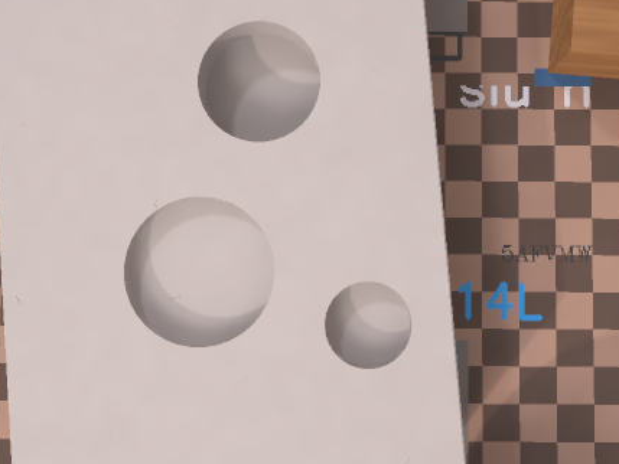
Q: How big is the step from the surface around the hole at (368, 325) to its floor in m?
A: about 0.008 m
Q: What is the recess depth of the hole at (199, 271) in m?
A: about 0.006 m
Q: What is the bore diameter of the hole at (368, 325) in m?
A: about 0.025 m
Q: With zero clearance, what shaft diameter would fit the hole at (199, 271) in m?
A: about 0.043 m
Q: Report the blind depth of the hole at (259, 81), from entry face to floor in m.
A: about 0.015 m
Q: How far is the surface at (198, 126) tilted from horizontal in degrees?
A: about 0°
